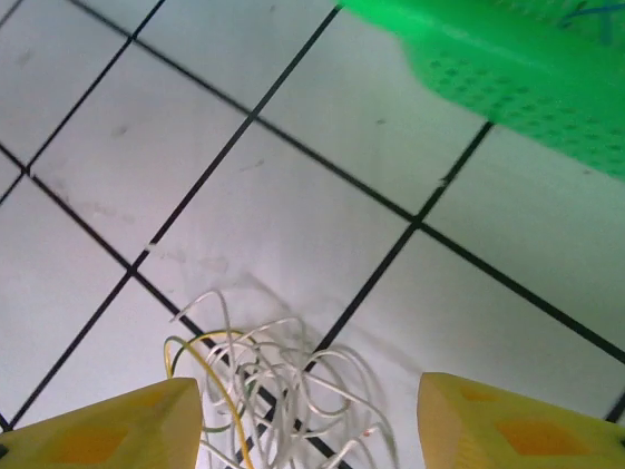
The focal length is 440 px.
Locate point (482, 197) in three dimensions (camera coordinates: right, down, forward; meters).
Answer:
(0.073, -0.016, 0.192)

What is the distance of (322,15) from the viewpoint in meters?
0.232

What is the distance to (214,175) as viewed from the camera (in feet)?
0.731

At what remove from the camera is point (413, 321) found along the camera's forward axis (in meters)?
0.186

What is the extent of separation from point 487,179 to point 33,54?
281 millimetres

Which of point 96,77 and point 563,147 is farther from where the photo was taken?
point 96,77

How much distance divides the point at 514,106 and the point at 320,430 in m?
0.147

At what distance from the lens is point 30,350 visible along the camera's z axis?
22.1 centimetres

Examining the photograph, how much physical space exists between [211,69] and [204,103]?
20 mm

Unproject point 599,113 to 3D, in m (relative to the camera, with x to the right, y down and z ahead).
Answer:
(0.064, -0.027, 0.100)

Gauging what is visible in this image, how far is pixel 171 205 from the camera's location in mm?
224

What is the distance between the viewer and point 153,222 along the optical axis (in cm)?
22.4

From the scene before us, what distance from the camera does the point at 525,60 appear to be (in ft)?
0.334

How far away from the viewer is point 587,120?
0.138 m

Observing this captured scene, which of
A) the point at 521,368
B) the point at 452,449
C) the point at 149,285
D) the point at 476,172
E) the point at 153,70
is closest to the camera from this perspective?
the point at 452,449

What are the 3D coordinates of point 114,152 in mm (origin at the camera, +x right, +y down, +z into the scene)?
(-110, -46, 240)

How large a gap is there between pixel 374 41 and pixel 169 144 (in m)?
0.119

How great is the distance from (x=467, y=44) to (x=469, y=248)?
101 millimetres

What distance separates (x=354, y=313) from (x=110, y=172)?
0.153 metres

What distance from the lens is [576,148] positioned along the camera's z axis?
16.6 cm

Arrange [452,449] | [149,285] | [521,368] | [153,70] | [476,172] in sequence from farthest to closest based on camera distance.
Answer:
[153,70]
[149,285]
[476,172]
[521,368]
[452,449]

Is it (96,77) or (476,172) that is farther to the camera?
(96,77)

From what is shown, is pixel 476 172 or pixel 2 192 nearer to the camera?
pixel 476 172
